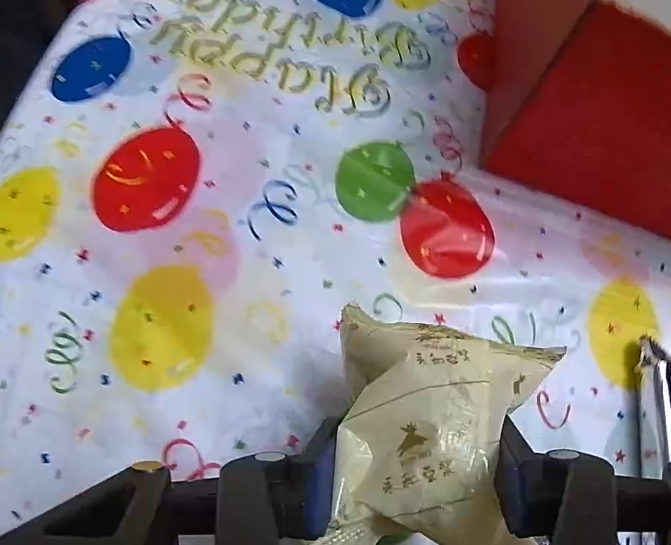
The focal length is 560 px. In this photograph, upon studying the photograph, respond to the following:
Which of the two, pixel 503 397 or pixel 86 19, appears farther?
pixel 86 19

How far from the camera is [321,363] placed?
0.200m

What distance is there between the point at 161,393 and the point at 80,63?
0.166 metres

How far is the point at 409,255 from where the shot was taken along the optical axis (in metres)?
0.223

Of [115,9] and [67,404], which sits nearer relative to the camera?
[67,404]

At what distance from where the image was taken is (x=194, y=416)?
186 millimetres

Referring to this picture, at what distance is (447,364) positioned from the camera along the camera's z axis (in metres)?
0.138

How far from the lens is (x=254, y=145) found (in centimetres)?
23.3

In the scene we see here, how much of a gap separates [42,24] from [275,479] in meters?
0.469

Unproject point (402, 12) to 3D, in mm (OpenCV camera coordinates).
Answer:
(33, -144, 283)

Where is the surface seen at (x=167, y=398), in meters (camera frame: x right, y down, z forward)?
(-0.060, 0.043, 0.187)

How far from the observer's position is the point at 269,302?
8.13 inches

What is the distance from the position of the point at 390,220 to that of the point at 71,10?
45.9 centimetres

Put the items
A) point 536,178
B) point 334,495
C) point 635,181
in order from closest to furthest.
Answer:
point 334,495 → point 635,181 → point 536,178

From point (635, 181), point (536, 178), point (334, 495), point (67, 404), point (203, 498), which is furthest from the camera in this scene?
point (536, 178)

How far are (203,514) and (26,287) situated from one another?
5.67 inches

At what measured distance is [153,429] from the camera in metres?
0.182

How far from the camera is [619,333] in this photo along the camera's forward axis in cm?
22.3

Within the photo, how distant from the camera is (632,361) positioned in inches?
8.63

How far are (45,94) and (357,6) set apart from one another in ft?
0.548

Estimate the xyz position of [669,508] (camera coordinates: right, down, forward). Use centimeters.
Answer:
(5.7, 4.1, 7.8)

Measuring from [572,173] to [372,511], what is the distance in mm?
173

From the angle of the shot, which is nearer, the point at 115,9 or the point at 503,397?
the point at 503,397
